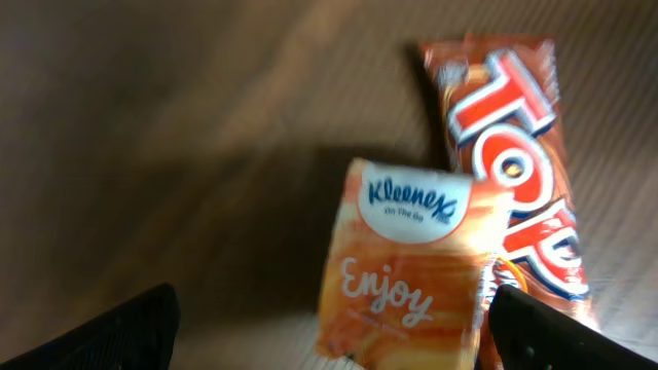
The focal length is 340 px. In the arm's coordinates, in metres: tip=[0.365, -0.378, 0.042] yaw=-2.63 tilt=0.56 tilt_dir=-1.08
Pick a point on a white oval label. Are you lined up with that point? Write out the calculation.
White oval label: at (412, 199)
Going straight down, the gripper lands at: (327, 291)
Offset right in the picture: about 0.025 m
Offset up in the picture: about 0.031 m
Picture right, in the arm's axes = (cos(yaw), sin(yaw)) = (cos(-2.63), sin(-2.63)) = (-0.872, -0.490)
Picture up, in the arm's axes = (-sin(yaw), cos(yaw)) = (0.490, -0.872)
Move = offset right * picture right + offset up * picture up = 0.025 * (-0.872, -0.490) + 0.031 * (0.490, -0.872) = (-0.007, -0.039) m
Target = tip + move = (0.365, -0.378) + (-0.007, -0.039) = (0.358, -0.417) m
Distance to move = sqrt((-0.007)^2 + (-0.039)^2) = 0.040 m
Lined up (within 0.02 m)? 0.040 >= 0.02, so no
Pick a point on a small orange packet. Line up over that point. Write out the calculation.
Small orange packet: at (424, 217)
Going straight down, the gripper lands at: (327, 291)
Offset right in the picture: about 0.028 m
Offset up in the picture: about 0.024 m
Picture right, in the arm's axes = (cos(yaw), sin(yaw)) = (cos(-2.63), sin(-2.63)) = (-0.872, -0.490)
Picture up, in the arm's axes = (-sin(yaw), cos(yaw)) = (0.490, -0.872)
Move = offset right * picture right + offset up * picture up = 0.028 * (-0.872, -0.490) + 0.024 * (0.490, -0.872) = (-0.013, -0.035) m
Target = tip + move = (0.365, -0.378) + (-0.013, -0.035) = (0.352, -0.413) m
Distance to move = sqrt((-0.013)^2 + (-0.035)^2) = 0.037 m
Lined up to begin with (within 0.02 m)? 0.037 >= 0.02, so no
